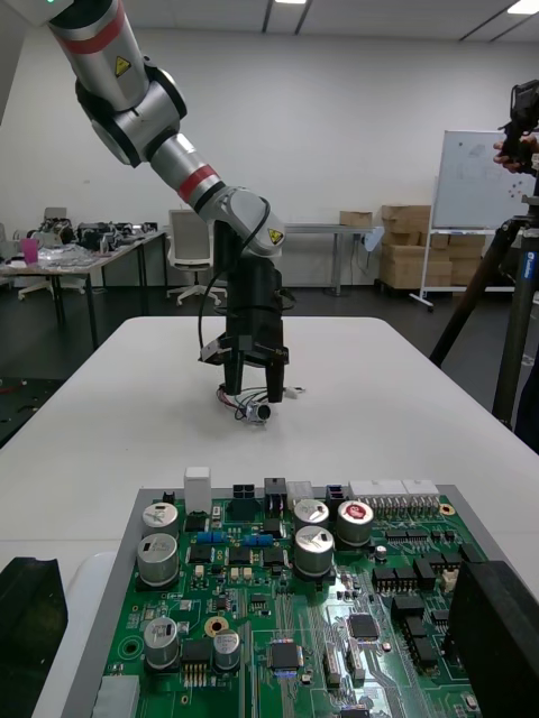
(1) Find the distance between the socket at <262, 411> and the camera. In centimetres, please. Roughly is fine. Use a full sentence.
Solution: The range from the camera to the socket at <262, 411> is 65 cm.
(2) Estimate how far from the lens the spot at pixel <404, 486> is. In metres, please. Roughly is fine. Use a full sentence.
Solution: The estimated depth of the spot at pixel <404, 486> from the camera is 0.25 m.
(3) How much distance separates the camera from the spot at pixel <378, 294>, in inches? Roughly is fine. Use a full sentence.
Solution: The z-distance from the camera to the spot at pixel <378, 294> is 201 in.
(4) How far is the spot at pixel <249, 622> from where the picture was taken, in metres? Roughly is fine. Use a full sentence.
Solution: Relative to the camera, the spot at pixel <249, 622> sits at a depth of 0.18 m.
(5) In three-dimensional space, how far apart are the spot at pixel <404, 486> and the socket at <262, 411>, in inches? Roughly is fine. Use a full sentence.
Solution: The distance separating the spot at pixel <404, 486> and the socket at <262, 411> is roughly 16 in.
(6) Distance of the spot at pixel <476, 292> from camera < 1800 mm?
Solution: yep
